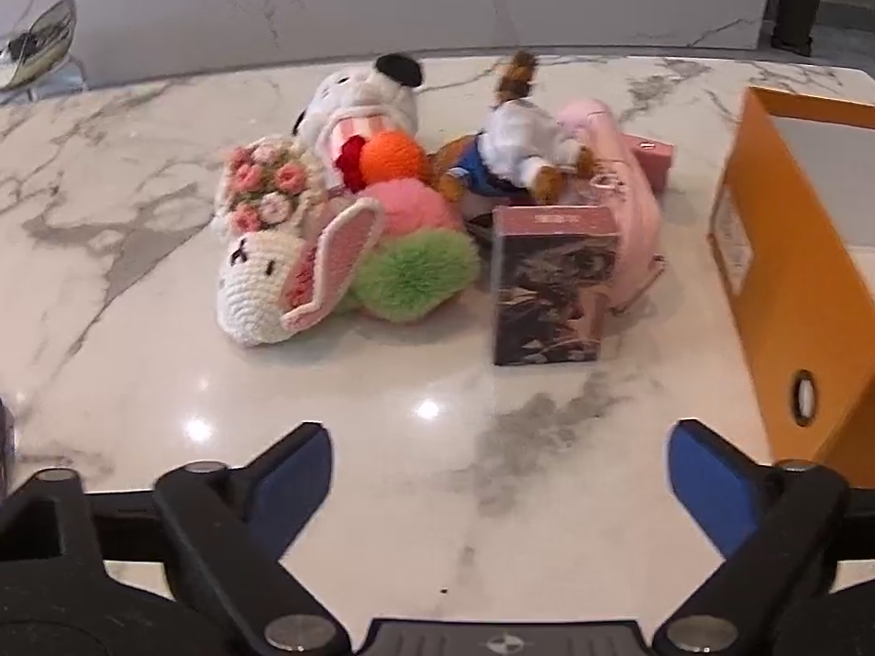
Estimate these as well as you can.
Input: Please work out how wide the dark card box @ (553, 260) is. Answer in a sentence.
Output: Edge to edge, the dark card box @ (553, 260) spans 5.8 centimetres.
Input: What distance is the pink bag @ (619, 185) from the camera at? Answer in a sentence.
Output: The estimated depth of the pink bag @ (619, 185) from the camera is 37.4 centimetres.
